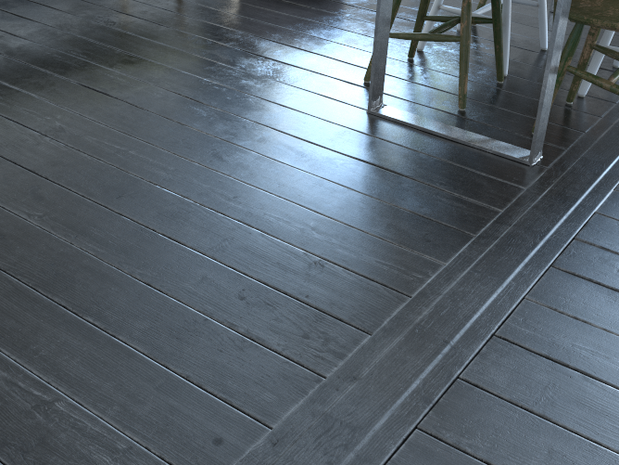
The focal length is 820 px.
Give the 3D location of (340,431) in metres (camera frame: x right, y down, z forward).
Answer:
(0.06, 0.36, 1.55)

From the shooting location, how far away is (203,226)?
215 cm

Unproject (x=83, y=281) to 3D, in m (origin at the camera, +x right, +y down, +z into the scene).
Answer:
(-0.52, 0.11, 1.92)

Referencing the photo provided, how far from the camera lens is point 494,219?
2.24 m

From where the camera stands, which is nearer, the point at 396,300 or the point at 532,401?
the point at 532,401

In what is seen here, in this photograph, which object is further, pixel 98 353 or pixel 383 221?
pixel 383 221

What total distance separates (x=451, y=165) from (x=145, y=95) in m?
1.11

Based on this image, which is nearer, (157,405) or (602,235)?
(157,405)

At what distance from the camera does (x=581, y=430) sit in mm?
1590

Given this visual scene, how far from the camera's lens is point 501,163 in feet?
8.34

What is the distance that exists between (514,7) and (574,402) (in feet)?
9.44

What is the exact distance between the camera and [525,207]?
2307mm

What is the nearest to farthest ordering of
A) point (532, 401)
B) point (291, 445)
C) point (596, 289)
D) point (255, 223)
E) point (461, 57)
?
point (291, 445) → point (532, 401) → point (596, 289) → point (255, 223) → point (461, 57)

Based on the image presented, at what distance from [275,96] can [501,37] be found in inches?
35.3

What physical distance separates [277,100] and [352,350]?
4.43ft

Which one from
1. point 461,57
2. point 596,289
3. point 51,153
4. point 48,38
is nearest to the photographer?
point 596,289

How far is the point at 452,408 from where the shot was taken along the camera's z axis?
1623 millimetres

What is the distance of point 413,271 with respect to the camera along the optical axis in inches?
79.2

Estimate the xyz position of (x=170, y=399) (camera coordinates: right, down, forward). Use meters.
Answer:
(-0.27, 0.32, 1.61)

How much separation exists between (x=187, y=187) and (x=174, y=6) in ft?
5.81

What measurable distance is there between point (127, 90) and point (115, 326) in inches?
51.9

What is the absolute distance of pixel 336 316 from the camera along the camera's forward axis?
1850mm

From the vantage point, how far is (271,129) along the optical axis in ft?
8.77
